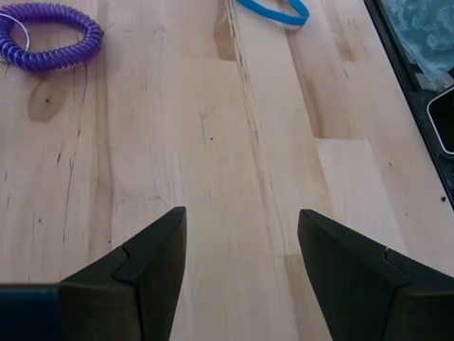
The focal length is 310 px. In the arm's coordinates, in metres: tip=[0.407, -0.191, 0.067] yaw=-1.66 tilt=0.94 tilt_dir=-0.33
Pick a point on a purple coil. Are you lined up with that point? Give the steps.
Purple coil: at (60, 58)
Where the gripper would land if it went straight down: (208, 260)
Error right in the picture ≈ -0.087 m
Error up in the picture ≈ 0.092 m
Picture right, in the arm's axes = (cos(yaw), sin(yaw)) = (cos(-1.66), sin(-1.66)) = (-0.089, -0.996)
Picture up, in the arm's axes = (-sin(yaw), cos(yaw)) = (0.996, -0.089)
Move = error right × picture right + error up × picture up = -0.087 × (-0.089, -0.996) + 0.092 × (0.996, -0.089) = (0.099, 0.078) m
Target = tip + move = (0.407, -0.191) + (0.099, 0.078) = (0.506, -0.113) m
Distance to move = √(0.099² + 0.078²) = 0.126 m
Lined up (within 0.02 m)? 0.126 ≥ 0.02, so no
